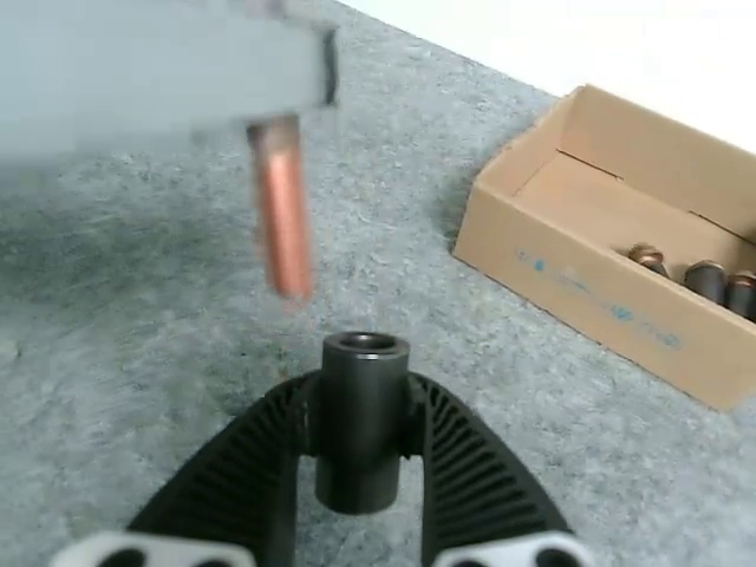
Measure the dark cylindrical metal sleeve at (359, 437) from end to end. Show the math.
True span ≈ 3.9 cm
Opposite edges: (355, 512), (366, 333)
Apparent span = √((366 - 355)² + (512 - 333)²) = 179 px
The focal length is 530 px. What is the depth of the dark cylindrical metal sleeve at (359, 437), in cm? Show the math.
Distance from the camera = focal length × true span / apparent span = 530 × 3.9 / 179 = 11.5 cm
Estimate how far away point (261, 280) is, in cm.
26.6
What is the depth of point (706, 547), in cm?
20.3
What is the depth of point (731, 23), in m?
0.352
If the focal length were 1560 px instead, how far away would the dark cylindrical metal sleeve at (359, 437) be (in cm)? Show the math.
Distance from the camera = focal length × true span / apparent span = 1560 × 3.9 / 179 = 34.0 cm
